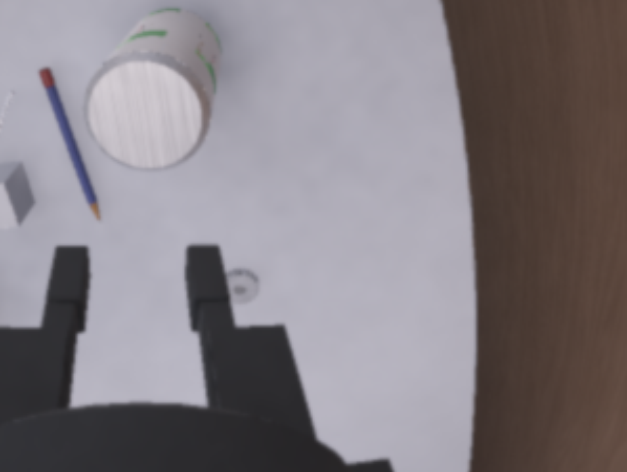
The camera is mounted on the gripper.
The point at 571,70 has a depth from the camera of 49.5 cm.
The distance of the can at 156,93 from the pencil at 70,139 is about 16.2 cm.
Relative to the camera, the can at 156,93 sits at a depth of 25.9 cm.
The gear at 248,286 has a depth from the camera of 47.1 cm.
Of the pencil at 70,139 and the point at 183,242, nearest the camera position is the pencil at 70,139.
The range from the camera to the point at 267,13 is 35.8 cm.
